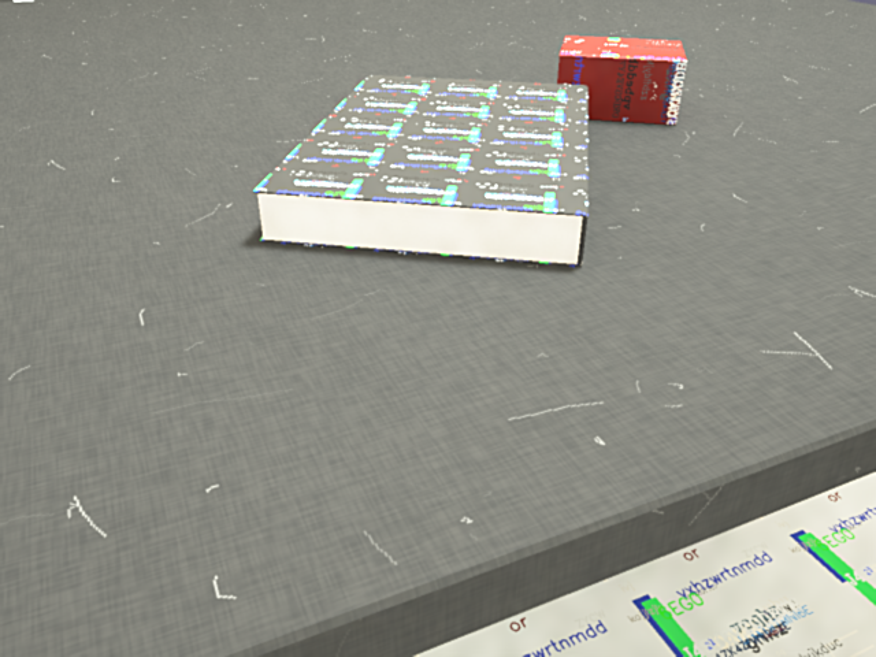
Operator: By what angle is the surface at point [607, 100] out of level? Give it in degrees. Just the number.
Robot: 90
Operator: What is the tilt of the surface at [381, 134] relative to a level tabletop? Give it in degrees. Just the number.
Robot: 0
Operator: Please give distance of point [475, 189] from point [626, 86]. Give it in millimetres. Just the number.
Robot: 250
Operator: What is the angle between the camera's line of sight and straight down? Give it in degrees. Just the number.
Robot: 58
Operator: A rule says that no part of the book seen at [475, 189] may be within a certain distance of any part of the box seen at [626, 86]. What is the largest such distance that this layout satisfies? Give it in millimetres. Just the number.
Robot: 8
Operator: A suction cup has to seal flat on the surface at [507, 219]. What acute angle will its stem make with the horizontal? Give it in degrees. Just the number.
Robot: 1
